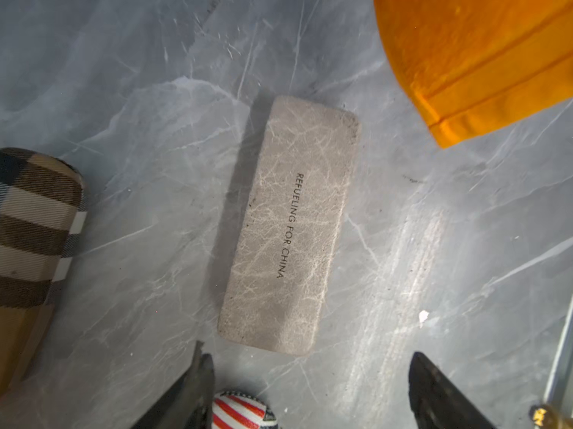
Work out how much the end effector should move sideways and vertically to point at the grey eyeglass case at pixel 292,224. Answer in meters.

Left 0.015 meters / up 0.010 meters

How far forward is the grey eyeglass case at pixel 292,224, measured from the fingertips along where the gripper points, in meters?

Approximately 0.090 meters

